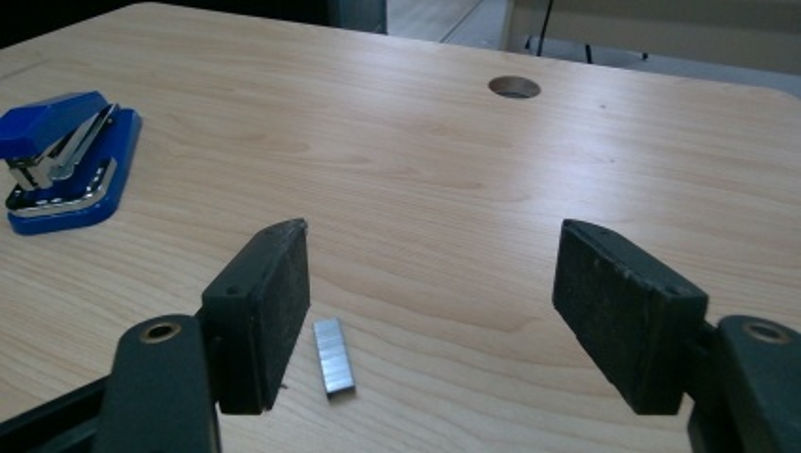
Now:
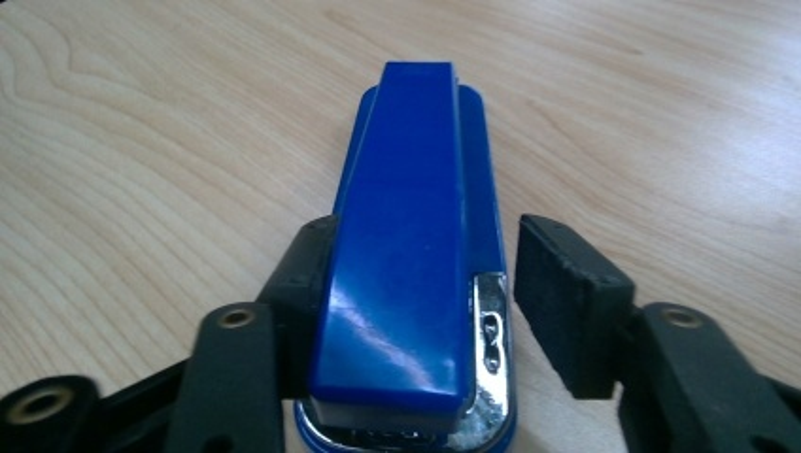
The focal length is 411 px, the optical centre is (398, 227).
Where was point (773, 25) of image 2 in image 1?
[298, 74]
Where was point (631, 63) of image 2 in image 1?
[226, 94]
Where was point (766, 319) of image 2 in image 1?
[235, 163]
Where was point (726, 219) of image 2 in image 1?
[237, 138]
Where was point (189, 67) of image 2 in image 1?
out of view
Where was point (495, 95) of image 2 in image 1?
[152, 114]
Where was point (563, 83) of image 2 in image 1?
[189, 106]
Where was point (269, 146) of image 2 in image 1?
hidden
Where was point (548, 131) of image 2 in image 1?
[173, 123]
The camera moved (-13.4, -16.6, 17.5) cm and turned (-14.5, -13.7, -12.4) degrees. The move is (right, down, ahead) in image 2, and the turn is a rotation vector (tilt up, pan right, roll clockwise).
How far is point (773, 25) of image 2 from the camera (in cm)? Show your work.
Same point in image 1: (298, 74)
Lens distortion: small
Without the rotation = (298, 74) rotated by (14.5, 13.7, 12.4) degrees = (442, -65)
Parallax in x = 442 − 773 = -331 px
Pixels from centre = 442 − 398 = 44 px
Depth = (focal length × move right − pixels from centre × move ahead) / parallax = (411 × (-13.4) − 44 × 17.5) / (-331) = (-5507.4 − 770) / (-331) = -6277.4 / (-331) = 19.0 cm
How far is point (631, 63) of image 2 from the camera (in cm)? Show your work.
Same point in image 1: (226, 94)
Lens distortion: small
Without the rotation = (226, 94) rotated by (14.5, 13.7, 12.4) degrees = (363, -48)
Parallax in x = 363 − 631 = -268 px
Pixels from centre = 363 − 398 = -35 px
Depth = (focal length × move right − pixels from centre × move ahead) / parallax = (411 × (-13.4) − (-35) × 17.5) / (-268) = (-5507.4 − (-612.5)) / (-268) = -4894.9 / (-268) = 18.3 cm
